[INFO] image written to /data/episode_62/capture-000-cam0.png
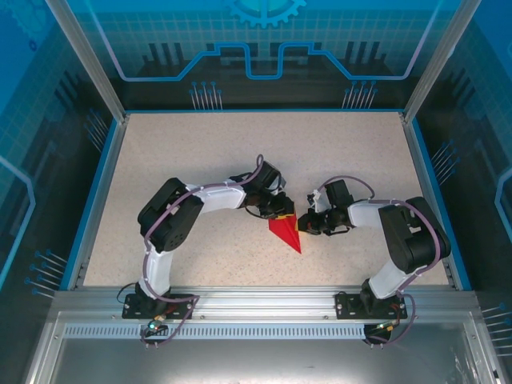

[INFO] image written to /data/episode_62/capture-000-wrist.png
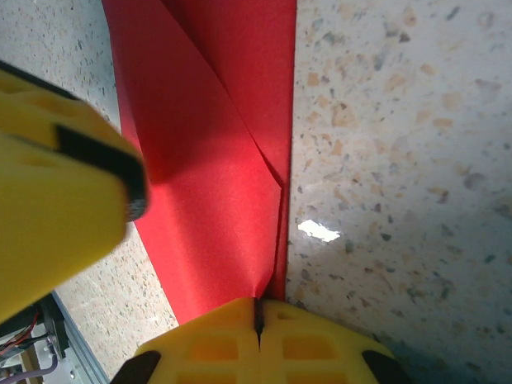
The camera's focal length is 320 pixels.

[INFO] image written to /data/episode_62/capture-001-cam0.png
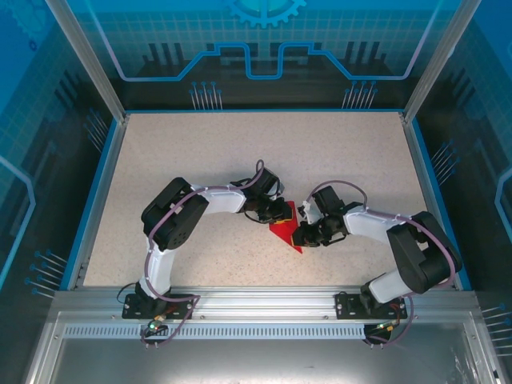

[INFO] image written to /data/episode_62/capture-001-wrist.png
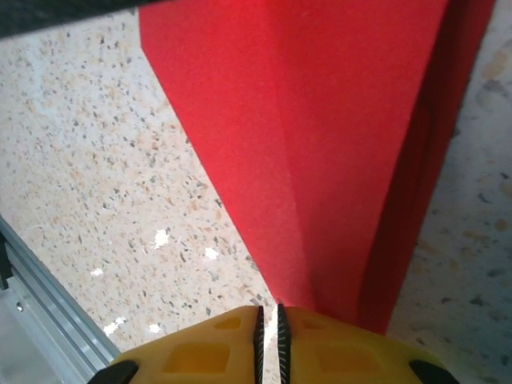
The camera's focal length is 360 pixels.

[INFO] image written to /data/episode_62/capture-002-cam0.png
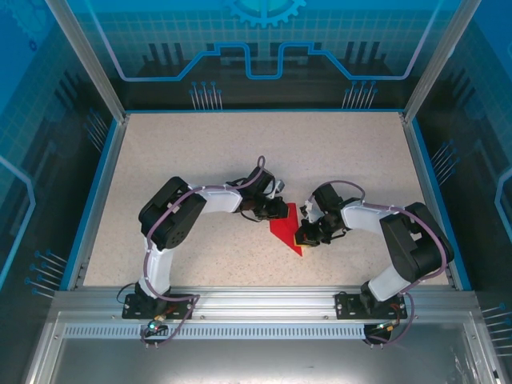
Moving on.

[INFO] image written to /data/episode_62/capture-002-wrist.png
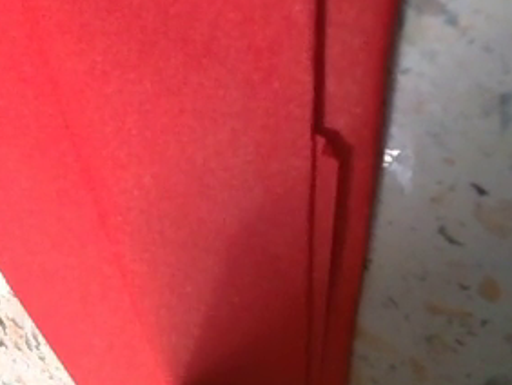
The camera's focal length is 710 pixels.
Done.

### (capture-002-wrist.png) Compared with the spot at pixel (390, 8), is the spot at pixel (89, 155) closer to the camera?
No.

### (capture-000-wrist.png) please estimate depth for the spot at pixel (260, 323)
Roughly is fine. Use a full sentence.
Looking through the camera, the spot at pixel (260, 323) is about 7 cm away.

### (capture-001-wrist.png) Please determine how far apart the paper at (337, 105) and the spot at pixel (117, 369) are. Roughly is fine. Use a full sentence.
Measured point to point, the paper at (337, 105) and the spot at pixel (117, 369) are 6 cm apart.

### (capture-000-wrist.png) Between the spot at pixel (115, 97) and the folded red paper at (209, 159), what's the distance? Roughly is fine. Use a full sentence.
The distance from the spot at pixel (115, 97) to the folded red paper at (209, 159) is 7 cm.

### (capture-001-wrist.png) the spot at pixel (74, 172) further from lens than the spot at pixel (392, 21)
Yes.

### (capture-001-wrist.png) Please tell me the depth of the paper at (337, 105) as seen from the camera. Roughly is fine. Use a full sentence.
The distance between the lens and the paper at (337, 105) is 7 cm.

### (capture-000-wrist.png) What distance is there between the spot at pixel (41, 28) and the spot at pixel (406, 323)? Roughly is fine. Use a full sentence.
The spot at pixel (41, 28) and the spot at pixel (406, 323) sit about 24 cm from each other.

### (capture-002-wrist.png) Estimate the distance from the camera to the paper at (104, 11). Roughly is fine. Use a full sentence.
By my estimate, the paper at (104, 11) is 7 cm from the camera.

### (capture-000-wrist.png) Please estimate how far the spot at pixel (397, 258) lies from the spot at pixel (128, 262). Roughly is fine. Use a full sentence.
The spot at pixel (397, 258) and the spot at pixel (128, 262) sit about 15 cm from each other.

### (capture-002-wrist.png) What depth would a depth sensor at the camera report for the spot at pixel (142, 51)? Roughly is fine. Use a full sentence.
The spot at pixel (142, 51) has a depth from the camera of 7 cm.

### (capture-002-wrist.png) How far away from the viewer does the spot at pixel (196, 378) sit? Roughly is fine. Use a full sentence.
The camera is separated from the spot at pixel (196, 378) by 9 cm.

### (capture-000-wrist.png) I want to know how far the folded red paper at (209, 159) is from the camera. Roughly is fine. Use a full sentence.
The estimated depth of the folded red paper at (209, 159) from the camera is 10 cm.

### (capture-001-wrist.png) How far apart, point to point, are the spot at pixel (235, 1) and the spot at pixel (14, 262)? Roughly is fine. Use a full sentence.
The Euclidean distance from the spot at pixel (235, 1) to the spot at pixel (14, 262) measures 35 cm.

